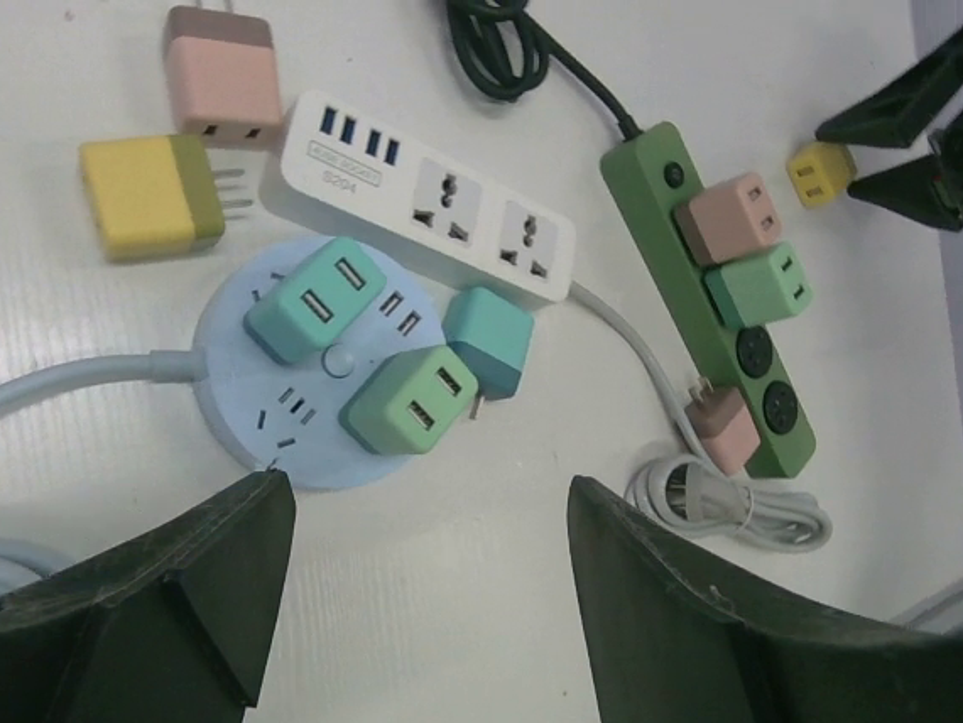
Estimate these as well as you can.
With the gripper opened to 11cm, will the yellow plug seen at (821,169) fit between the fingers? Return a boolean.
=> true
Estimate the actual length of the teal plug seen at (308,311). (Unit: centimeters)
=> 5cm
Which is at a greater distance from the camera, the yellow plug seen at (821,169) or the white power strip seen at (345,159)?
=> the yellow plug
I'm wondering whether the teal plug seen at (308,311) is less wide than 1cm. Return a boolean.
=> false
